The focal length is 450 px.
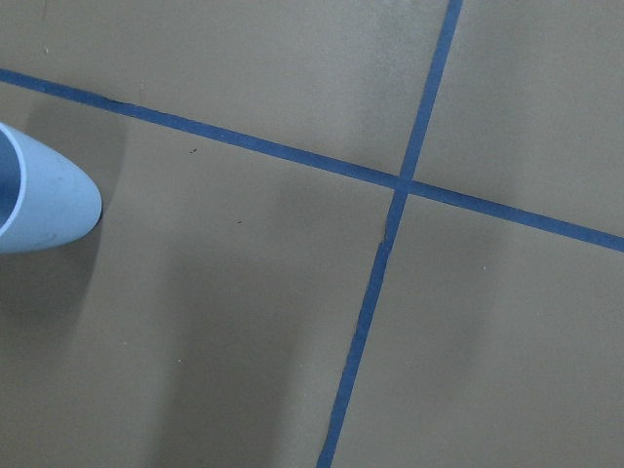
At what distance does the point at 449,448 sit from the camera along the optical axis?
0.325 m

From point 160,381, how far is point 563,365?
295mm

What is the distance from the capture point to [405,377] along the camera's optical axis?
12.95 inches

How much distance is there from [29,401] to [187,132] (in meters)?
0.237

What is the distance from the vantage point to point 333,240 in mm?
336

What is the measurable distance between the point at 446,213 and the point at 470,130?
65 mm

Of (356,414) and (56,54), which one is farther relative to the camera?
(56,54)

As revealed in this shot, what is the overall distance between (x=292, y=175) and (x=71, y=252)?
179 mm

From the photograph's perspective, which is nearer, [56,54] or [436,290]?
[436,290]

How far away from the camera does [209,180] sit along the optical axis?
34.2 cm

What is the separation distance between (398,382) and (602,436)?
14.9 centimetres

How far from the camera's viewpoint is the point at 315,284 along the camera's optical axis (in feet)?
1.100

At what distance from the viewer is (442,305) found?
1.084 ft

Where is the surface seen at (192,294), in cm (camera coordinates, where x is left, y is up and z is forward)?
(9.1, -4.7, 33.9)

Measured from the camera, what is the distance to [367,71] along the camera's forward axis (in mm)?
342

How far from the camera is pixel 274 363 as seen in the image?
0.334m

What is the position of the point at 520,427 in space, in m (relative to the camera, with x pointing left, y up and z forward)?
(-0.149, -0.140, 0.324)

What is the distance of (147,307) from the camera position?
0.340 metres

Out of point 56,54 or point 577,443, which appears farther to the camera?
point 56,54

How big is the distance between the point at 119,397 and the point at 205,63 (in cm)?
26.1

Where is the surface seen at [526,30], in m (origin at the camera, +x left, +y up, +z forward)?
(-0.161, 0.152, 0.338)
